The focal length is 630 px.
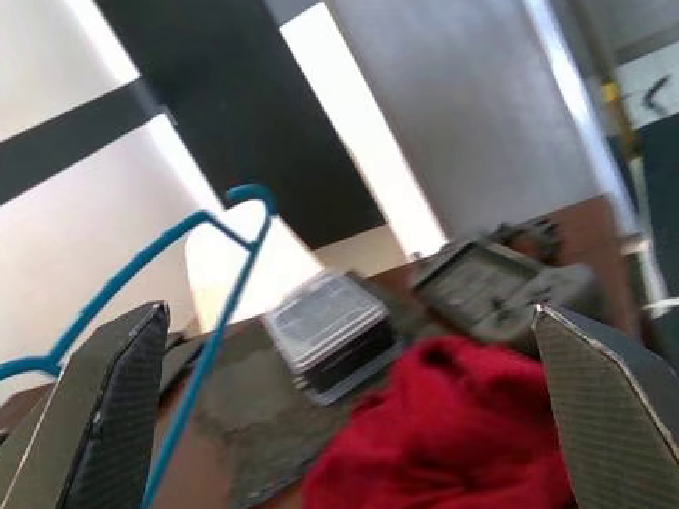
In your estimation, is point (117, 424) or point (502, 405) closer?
point (117, 424)

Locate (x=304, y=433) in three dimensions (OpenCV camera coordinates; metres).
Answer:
(-0.028, 0.138, 0.493)

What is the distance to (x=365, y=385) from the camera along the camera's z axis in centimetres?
50.4

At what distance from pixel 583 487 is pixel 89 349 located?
2.94 inches

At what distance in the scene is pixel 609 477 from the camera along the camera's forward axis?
0.088 m

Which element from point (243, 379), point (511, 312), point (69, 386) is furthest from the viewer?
point (243, 379)

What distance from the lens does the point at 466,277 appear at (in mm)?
541

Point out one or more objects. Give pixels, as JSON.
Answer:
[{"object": "hanger", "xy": [181, 417]}]

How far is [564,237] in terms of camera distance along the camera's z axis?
0.592 meters

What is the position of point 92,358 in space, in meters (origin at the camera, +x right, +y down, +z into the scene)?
(-0.034, 0.014, 0.087)

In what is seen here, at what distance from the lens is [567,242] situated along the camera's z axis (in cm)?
58.0

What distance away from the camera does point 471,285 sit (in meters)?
0.526

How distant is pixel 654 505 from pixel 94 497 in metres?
0.066

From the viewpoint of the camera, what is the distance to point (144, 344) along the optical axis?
0.095 m

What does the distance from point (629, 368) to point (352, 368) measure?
434mm

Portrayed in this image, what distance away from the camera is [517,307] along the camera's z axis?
43.5 cm

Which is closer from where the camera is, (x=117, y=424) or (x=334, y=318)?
(x=117, y=424)
